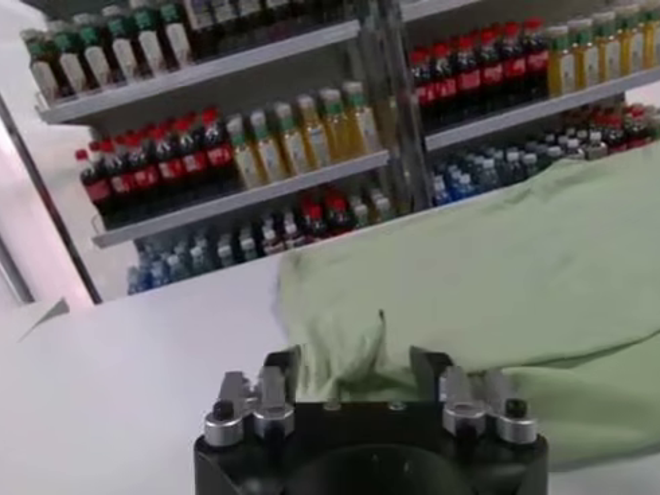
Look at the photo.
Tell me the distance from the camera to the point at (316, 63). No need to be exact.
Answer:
It's about 1494 millimeters away.
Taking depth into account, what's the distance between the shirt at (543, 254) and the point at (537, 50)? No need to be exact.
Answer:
Close to 1157 millimeters.
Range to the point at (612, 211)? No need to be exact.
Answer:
Approximately 418 millimeters.
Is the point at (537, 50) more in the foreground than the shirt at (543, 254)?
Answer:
No.
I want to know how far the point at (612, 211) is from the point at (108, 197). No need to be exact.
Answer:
Close to 1231 millimeters.
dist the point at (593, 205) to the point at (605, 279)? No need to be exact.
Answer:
About 145 millimeters.
